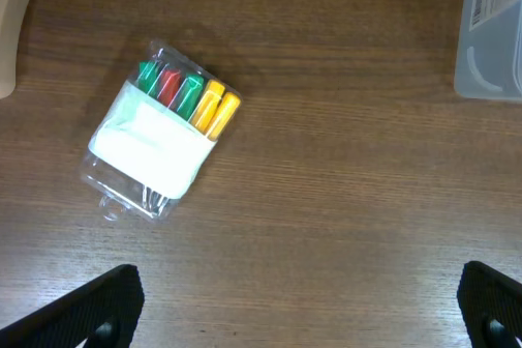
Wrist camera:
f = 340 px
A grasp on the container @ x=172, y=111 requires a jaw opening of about 6.7 cm.
